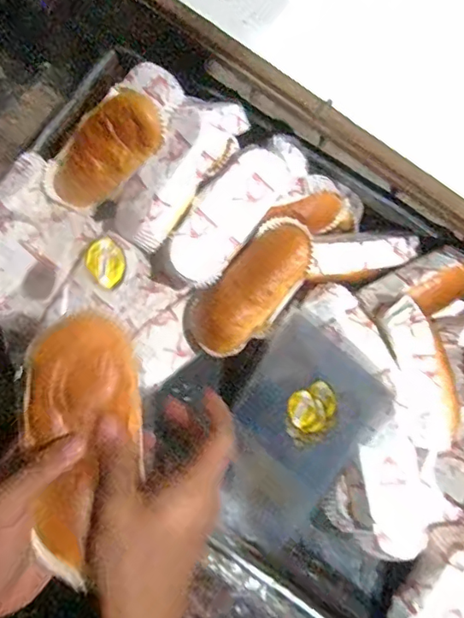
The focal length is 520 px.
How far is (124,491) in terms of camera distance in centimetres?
31.3

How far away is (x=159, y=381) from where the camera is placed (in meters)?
0.540

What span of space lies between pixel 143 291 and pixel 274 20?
1.003 feet

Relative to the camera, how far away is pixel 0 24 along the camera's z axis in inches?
27.08

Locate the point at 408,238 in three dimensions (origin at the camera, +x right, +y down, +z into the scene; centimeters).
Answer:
(18.2, -7.5, 54.8)

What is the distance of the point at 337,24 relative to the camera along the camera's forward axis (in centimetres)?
50.3

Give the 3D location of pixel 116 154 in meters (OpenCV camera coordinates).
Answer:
(-0.110, -0.148, 0.481)

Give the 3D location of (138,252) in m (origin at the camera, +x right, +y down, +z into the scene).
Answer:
(-0.092, -0.056, 0.506)

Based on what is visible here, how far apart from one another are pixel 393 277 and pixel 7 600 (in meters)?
0.400

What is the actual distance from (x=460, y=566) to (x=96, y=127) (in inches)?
20.19

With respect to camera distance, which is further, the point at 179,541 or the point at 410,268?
the point at 410,268

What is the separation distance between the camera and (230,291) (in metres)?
0.512

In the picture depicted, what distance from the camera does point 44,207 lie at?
529 mm

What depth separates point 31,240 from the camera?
0.487 meters

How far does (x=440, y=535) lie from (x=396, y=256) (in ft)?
0.861

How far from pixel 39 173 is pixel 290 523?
0.436m

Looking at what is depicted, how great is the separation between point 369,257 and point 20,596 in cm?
39.5

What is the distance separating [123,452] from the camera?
0.321m

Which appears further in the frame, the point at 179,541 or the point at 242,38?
the point at 242,38

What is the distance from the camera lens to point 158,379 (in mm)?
539

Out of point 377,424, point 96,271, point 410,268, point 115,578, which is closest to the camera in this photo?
point 115,578

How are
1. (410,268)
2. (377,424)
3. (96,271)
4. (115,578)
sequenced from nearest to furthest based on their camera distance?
(115,578)
(96,271)
(377,424)
(410,268)

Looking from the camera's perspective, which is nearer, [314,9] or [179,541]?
[179,541]
